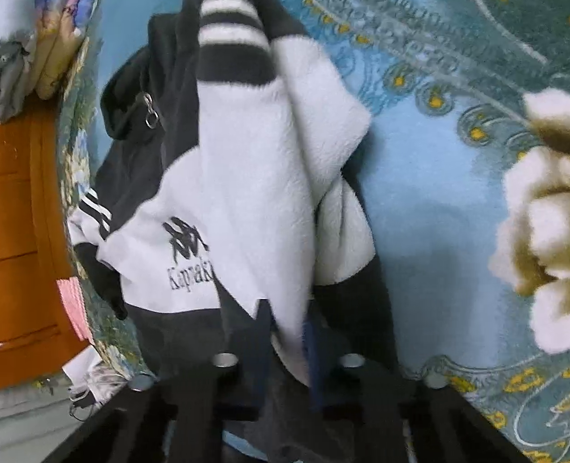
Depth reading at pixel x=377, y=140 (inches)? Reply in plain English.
The range from the camera to pixel x=377, y=140 is 5.9 inches.
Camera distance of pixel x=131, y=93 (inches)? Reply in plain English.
Looking through the camera, pixel x=131, y=93 is about 10.5 inches away.
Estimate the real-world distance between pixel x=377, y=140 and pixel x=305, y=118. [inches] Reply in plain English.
Taking depth into account, pixel x=377, y=140 and pixel x=305, y=118 are 1.9 inches apart.
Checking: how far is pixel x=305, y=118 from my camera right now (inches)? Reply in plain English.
Along the camera's viewing axis, pixel x=305, y=118 is 5.1 inches out.
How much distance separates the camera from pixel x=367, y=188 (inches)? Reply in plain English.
The depth of pixel x=367, y=188 is 6.2 inches.
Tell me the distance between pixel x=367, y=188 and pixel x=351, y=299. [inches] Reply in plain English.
Pixel x=351, y=299 lies at a distance from pixel x=367, y=188 of about 2.6 inches.
